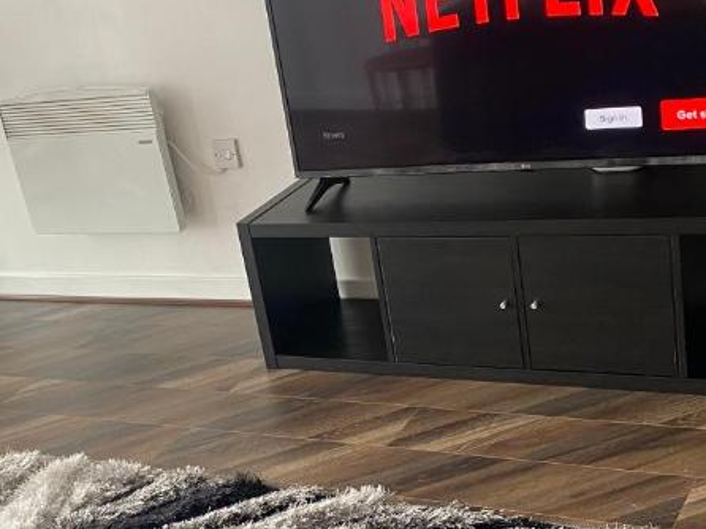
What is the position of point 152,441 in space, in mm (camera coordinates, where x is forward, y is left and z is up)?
(3096, 483, -425)

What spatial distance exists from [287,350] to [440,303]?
0.48 metres

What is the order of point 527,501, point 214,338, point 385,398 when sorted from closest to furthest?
point 527,501 → point 385,398 → point 214,338

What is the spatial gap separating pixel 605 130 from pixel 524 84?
21 centimetres

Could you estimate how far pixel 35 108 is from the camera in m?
3.99

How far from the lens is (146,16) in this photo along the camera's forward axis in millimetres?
3757

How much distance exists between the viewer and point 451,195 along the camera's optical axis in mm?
3234

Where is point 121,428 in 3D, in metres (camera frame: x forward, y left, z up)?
(3.21, 0.58, -0.41)

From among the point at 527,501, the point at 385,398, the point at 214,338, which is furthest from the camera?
the point at 214,338

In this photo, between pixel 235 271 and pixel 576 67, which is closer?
pixel 576 67

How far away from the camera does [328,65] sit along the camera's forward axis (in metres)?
3.24

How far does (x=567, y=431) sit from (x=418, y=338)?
0.50 m

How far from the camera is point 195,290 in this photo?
403 centimetres

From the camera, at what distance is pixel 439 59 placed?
3109mm

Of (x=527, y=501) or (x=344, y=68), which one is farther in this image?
(x=344, y=68)

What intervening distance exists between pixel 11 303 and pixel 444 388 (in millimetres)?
1832

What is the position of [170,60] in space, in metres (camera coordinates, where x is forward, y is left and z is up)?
(3.77, 0.53, 0.58)

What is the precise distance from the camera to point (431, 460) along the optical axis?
9.20 feet

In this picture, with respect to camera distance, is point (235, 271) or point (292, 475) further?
point (235, 271)

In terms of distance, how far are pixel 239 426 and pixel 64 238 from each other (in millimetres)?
1391

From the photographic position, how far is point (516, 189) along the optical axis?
3.17 metres

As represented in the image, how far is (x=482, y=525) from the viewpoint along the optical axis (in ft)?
8.06

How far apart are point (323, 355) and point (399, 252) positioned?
15.2 inches
